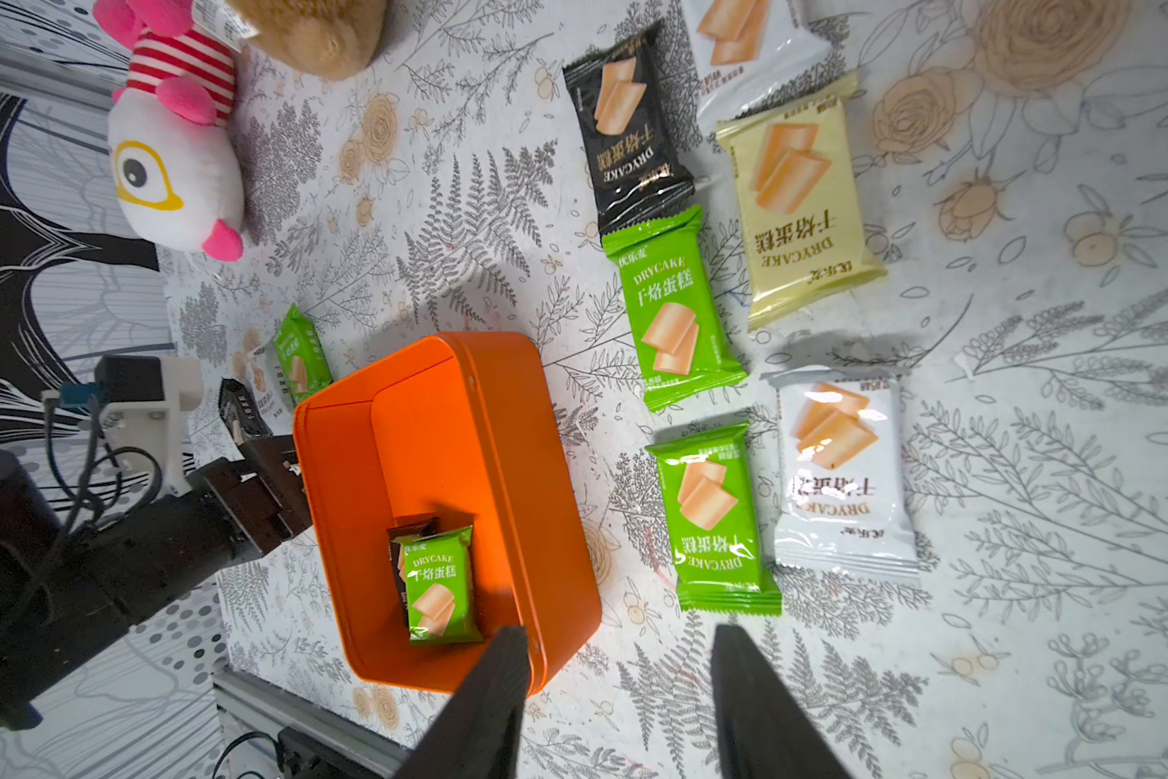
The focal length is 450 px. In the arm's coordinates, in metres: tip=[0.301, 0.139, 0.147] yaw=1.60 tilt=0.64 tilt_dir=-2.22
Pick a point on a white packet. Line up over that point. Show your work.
White packet: at (843, 527)
Going straight down, the gripper lands at: (758, 498)
Offset right in the picture ≈ 0.035 m
Offset up in the picture ≈ -0.006 m
Picture right, in the arm's axes = (cos(yaw), sin(yaw)) = (cos(1.60), sin(1.60)) = (-0.029, 1.000)
Picture up, in the arm's axes = (-sin(yaw), cos(yaw)) = (-1.000, -0.029)
Move = offset right × picture right + offset up × picture up = 0.035 × (-0.029, 1.000) + (-0.006) × (-1.000, -0.029) = (0.005, 0.035) m
Target = tip + move = (0.301, 0.139) + (0.005, 0.035) = (0.306, 0.174) m
Length of the move = √(0.005² + 0.035²) = 0.035 m
Already lined up (within 0.02 m)? 0.035 ≥ 0.02, so no
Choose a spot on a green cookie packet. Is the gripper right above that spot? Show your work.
Green cookie packet: at (706, 483)
Going straight down, the gripper lands at: (758, 498)
Offset right in the picture ≈ -0.022 m
Offset up in the picture ≈ 0.005 m
Picture right, in the arm's axes = (cos(yaw), sin(yaw)) = (cos(1.60), sin(1.60)) = (-0.029, 1.000)
Picture up, in the arm's axes = (-sin(yaw), cos(yaw)) = (-1.000, -0.029)
Move = offset right × picture right + offset up × picture up = -0.022 × (-0.029, 1.000) + 0.005 × (-1.000, -0.029) = (-0.004, -0.022) m
Target = tip + move = (0.301, 0.139) + (-0.004, -0.022) = (0.297, 0.117) m
Length of the move = √((-0.004)² + (-0.022)²) = 0.022 m
Lined up (within 0.02 m)? 0.022 ≥ 0.02, so no
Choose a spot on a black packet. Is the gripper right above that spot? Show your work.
Black packet: at (640, 180)
Going straight down, the gripper lands at: (758, 498)
Offset right in the picture ≈ -0.054 m
Offset up in the picture ≈ 0.135 m
Picture right, in the arm's axes = (cos(yaw), sin(yaw)) = (cos(1.60), sin(1.60)) = (-0.029, 1.000)
Picture up, in the arm's axes = (-sin(yaw), cos(yaw)) = (-1.000, -0.029)
Move = offset right × picture right + offset up × picture up = -0.054 × (-0.029, 1.000) + 0.135 × (-1.000, -0.029) = (-0.133, -0.058) m
Target = tip + move = (0.301, 0.139) + (-0.133, -0.058) = (0.168, 0.081) m
Length of the move = √((-0.133)² + (-0.058)²) = 0.145 m
Lined up (within 0.02 m)? 0.145 ≥ 0.02, so no
